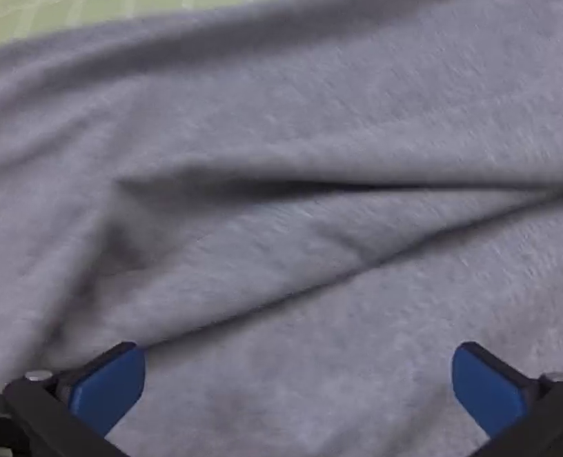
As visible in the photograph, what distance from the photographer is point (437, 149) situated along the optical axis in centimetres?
19.3

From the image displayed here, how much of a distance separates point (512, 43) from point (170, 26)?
0.555ft

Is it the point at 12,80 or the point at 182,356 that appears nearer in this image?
the point at 182,356

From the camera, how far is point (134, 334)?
17.8cm

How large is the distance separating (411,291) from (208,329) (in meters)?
0.08

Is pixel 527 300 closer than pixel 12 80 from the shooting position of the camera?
Yes

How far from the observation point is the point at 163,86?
23.6 centimetres

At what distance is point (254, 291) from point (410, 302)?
0.06m

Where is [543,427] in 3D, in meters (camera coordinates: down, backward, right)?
(0.031, -0.069, 0.041)

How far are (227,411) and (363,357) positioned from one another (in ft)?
0.17

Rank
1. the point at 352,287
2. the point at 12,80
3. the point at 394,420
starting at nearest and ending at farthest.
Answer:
the point at 394,420 → the point at 352,287 → the point at 12,80

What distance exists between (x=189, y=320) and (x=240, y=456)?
52mm

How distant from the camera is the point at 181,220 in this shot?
19.3cm

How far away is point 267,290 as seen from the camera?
0.19 m

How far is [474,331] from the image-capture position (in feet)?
0.58

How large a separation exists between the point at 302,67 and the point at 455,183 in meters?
0.10

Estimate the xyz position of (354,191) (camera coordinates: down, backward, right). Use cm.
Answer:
(-1.4, -19.6, 2.8)

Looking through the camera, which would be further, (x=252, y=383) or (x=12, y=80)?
(x=12, y=80)

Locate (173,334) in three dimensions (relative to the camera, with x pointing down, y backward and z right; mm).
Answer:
(39, -182, -40)

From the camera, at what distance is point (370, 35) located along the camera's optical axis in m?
0.24

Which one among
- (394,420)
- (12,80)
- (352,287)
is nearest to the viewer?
(394,420)

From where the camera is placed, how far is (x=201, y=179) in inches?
7.50

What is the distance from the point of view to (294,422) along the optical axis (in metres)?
0.17
